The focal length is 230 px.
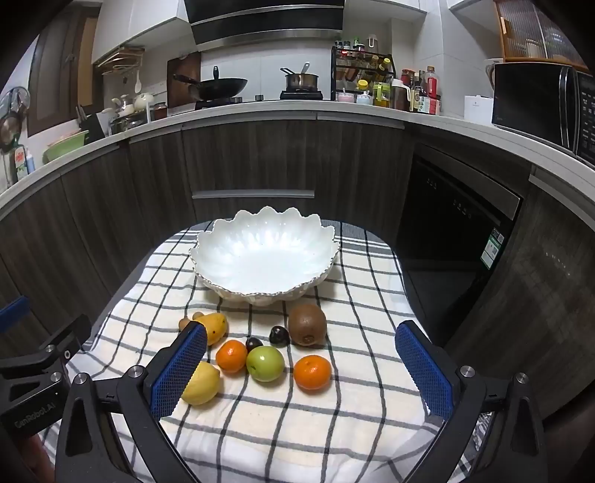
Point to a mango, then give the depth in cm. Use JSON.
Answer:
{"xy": [214, 327], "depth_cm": 30.7}

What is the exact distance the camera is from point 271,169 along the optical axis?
2.995 ft

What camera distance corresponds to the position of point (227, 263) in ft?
1.521

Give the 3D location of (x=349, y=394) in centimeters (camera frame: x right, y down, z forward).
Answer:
(6.3, 17.9, 25.3)

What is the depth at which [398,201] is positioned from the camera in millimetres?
940

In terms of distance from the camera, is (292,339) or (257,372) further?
(292,339)

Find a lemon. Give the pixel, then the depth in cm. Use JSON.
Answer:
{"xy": [200, 385], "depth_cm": 21.6}

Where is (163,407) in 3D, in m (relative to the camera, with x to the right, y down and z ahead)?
(-0.049, 0.054, 0.058)

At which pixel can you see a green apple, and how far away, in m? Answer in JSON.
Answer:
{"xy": [265, 363], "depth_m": 0.253}

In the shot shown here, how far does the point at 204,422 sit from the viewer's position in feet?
0.688

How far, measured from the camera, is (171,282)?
1.382ft

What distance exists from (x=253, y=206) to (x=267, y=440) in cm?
94.2

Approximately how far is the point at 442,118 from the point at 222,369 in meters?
0.775

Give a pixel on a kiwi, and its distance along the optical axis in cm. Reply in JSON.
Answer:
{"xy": [307, 324], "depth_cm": 30.1}

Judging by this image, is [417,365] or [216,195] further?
[216,195]

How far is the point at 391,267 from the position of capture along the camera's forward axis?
46.7 cm

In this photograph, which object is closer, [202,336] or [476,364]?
[202,336]

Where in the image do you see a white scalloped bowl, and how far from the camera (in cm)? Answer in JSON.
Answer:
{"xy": [264, 252], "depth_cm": 50.0}

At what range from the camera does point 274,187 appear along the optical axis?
0.961 metres

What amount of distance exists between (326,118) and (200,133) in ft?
1.745

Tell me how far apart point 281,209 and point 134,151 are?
83.9 cm

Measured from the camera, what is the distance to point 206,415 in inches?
8.59
